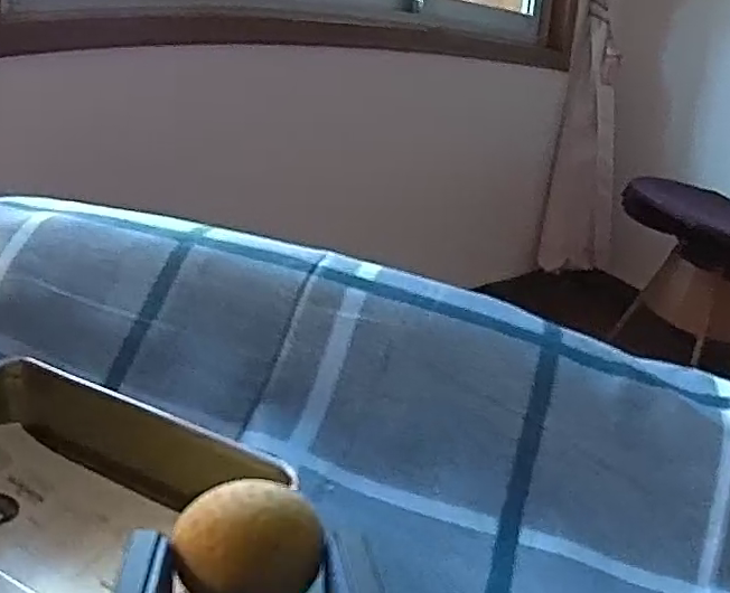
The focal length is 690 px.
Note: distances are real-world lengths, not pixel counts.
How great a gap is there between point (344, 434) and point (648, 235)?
2.318m

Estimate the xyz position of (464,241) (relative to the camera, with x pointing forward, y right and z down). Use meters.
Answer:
(2.145, 0.314, -0.176)

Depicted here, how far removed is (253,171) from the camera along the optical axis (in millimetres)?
1462

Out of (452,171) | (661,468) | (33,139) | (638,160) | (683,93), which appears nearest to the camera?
(661,468)

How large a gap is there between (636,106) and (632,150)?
6.54 inches

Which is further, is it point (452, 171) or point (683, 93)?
point (683, 93)

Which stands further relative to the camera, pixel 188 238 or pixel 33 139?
pixel 33 139

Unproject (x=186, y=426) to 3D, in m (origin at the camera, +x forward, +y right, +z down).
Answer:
(0.251, -0.068, 0.049)

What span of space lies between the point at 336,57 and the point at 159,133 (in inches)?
18.68

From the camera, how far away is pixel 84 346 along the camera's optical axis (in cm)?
34.3

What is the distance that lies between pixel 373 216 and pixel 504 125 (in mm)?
601

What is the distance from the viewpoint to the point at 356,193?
1724 mm

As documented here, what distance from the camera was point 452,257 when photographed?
2.129 metres

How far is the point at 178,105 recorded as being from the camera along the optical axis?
126.9cm

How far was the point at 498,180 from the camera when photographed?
215.6cm

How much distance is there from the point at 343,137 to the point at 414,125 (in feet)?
0.862

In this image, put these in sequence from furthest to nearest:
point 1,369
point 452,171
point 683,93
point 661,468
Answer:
point 683,93
point 452,171
point 661,468
point 1,369

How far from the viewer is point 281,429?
1.048 ft

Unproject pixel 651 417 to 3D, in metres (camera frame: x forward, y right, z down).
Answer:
(0.316, 0.144, 0.056)

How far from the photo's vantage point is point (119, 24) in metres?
1.112

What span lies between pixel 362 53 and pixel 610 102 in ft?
3.620

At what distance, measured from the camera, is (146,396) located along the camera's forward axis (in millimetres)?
326
